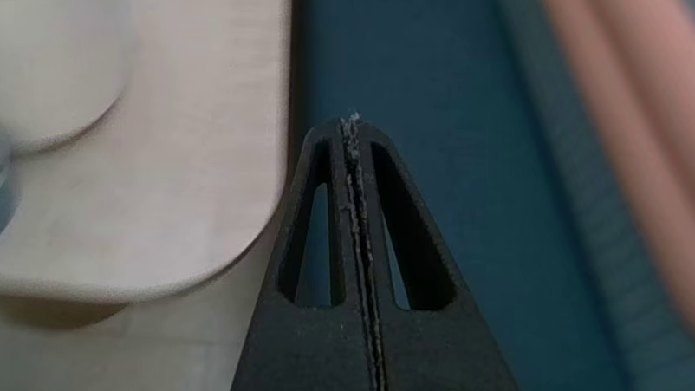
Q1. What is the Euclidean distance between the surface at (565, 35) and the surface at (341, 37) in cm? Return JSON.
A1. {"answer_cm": 44.1}

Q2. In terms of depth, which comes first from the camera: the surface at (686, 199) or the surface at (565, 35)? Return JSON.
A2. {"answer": "surface at (686, 199)"}

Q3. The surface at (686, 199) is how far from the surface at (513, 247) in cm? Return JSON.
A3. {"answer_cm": 26.5}

